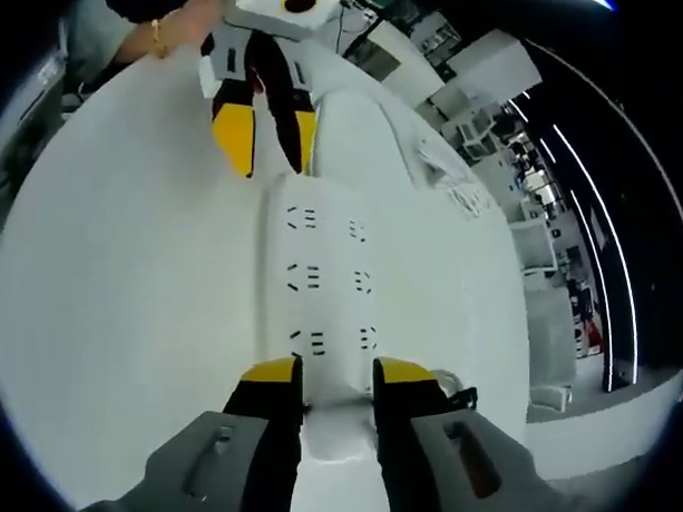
Give the pixel coordinates of the white power strip.

(319, 269)

